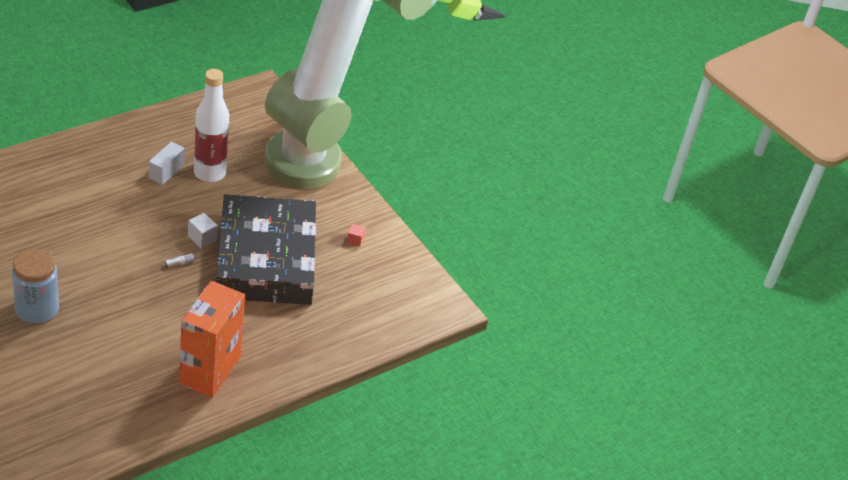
1. What's the distance from my viewpoint to the cube at [356, 235] (metres)? No need to be exact.
About 2.7 meters
2. How far does the bottle at [211, 131] lie from the point of view of this shot (metres)? No need to be exact.
About 2.7 meters
3. From the camera, how far is the point at [830, 308] (metres)? No need to be exact.
About 3.9 meters
